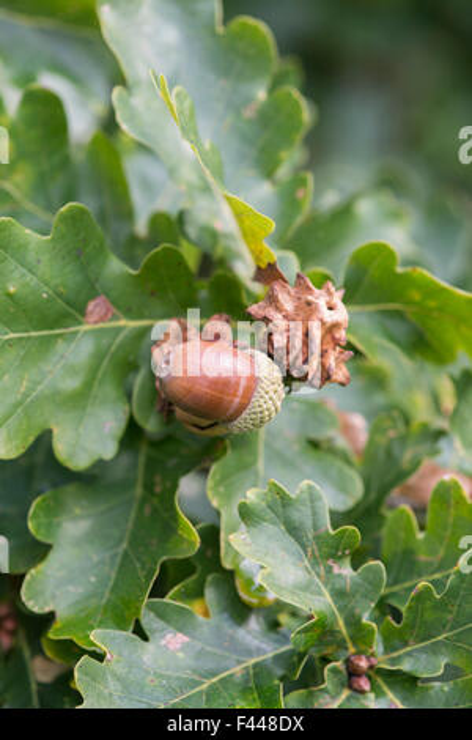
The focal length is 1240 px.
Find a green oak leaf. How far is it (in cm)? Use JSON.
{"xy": [189, 658], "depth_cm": 24.6}
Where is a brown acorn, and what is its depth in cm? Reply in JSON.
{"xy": [219, 386], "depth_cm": 23.5}
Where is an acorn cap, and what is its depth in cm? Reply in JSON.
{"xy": [261, 397], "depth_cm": 24.2}
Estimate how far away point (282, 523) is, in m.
0.242
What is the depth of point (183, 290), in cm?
26.6
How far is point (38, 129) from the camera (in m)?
0.279
